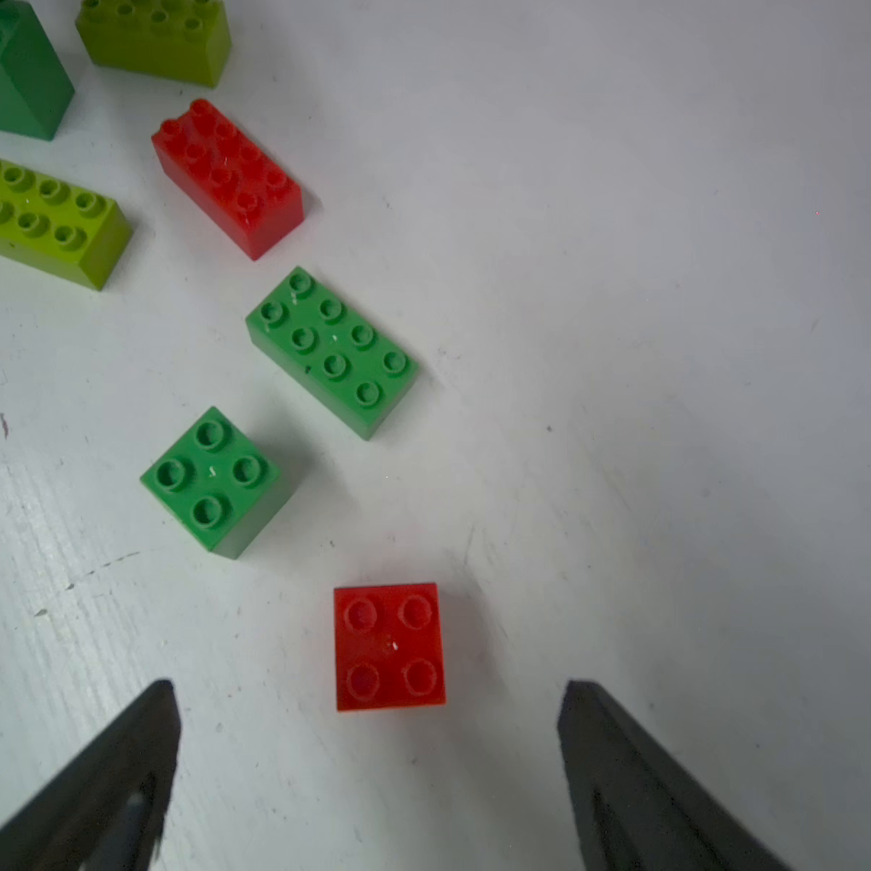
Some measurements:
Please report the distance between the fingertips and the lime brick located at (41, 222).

21 centimetres.

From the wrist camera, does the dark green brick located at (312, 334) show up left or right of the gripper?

Left.

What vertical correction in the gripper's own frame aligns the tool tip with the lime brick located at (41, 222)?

7 centimetres up.

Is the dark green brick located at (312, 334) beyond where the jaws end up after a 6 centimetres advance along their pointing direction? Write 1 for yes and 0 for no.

1

